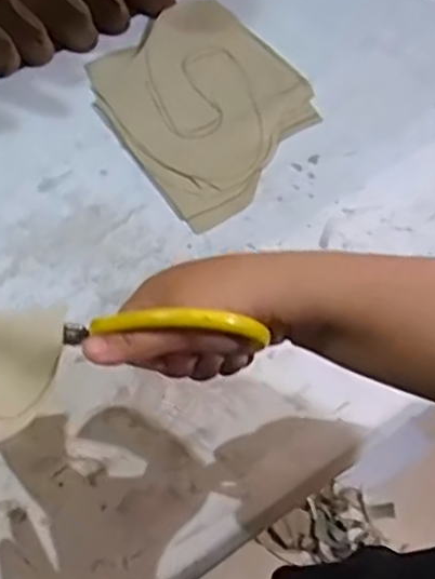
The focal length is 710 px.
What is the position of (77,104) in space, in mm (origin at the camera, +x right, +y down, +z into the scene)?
(-159, -207, 799)

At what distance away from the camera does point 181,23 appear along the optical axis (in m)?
0.866

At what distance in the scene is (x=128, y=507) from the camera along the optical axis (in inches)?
22.57

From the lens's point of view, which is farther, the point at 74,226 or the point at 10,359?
the point at 74,226

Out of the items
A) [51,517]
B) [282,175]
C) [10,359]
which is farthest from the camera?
[282,175]

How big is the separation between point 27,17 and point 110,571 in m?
0.596

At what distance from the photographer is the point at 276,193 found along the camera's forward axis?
767mm

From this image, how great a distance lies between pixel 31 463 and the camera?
58.2 centimetres

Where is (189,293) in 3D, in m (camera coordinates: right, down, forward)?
(-0.017, 0.003, 0.415)

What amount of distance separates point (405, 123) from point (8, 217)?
1.454 feet

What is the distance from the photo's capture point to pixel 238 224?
0.743 meters

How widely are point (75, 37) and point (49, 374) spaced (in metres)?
0.538

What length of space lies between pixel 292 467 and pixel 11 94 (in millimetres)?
519

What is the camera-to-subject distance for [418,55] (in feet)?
2.950

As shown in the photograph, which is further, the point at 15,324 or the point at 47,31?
the point at 47,31

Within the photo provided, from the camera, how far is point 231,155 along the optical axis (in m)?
0.779

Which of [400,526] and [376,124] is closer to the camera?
[376,124]

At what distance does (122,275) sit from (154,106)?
0.708 ft

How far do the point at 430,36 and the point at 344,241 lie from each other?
32.9 cm

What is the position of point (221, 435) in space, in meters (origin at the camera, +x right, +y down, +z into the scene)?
(0.003, 0.130, 0.620)

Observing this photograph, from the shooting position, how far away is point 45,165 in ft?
2.465

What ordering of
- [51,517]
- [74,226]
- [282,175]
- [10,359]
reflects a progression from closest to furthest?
[10,359] → [51,517] → [74,226] → [282,175]

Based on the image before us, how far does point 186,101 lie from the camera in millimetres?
808
